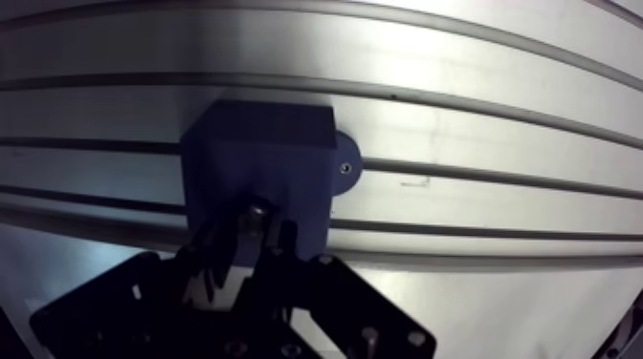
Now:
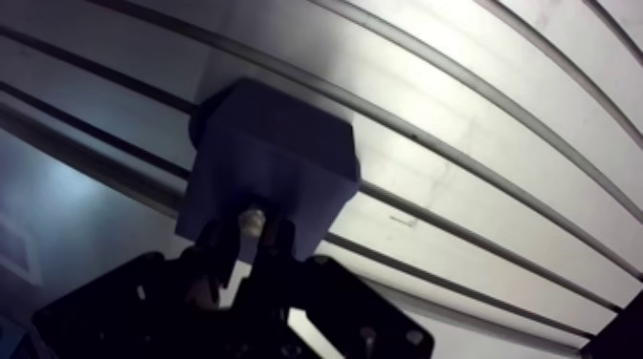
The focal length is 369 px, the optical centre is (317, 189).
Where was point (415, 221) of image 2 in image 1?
[428, 180]
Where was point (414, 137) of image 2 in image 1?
[394, 96]
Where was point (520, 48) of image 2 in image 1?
out of view
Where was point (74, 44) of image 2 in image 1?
[55, 130]
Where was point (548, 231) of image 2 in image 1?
[570, 143]
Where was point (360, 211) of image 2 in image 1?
[370, 189]
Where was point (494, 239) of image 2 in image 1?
[516, 170]
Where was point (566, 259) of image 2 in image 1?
[601, 165]
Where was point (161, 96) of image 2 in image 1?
[146, 148]
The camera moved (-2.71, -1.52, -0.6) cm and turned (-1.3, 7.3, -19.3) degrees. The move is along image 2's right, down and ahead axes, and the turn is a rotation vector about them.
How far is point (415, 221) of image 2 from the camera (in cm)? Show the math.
Match in image 1: (428, 180)
Lens distortion: small
Without the rotation = (428, 180) rotated by (1.3, -7.3, 19.3) degrees = (377, 201)
Shift in x = 377 - 415 = -38 px
Pixels from centre = 377 - 317 = 60 px
Depth = (focal length * move right - pixels from centre * move ahead) / shift = (369 * (-2.71) - 60 * (-0.6)) / (-38) = (-999.99 - (-36)) / (-38) = -963.99 / (-38) = 25.4 cm
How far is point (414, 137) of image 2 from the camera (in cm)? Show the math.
Match in image 1: (394, 96)
Lens distortion: small
Without the rotation = (394, 96) rotated by (1.3, -7.3, 19.3) degrees = (374, 112)
Shift in x = 374 - 414 = -40 px
Pixels from centre = 374 - 317 = 57 px
Depth = (focal length * move right - pixels from centre * move ahead) / shift = (369 * (-2.71) - 57 * (-0.6)) / (-40) = (-999.99 - (-34.2)) / (-40) = -965.79 / (-40) = 24.1 cm
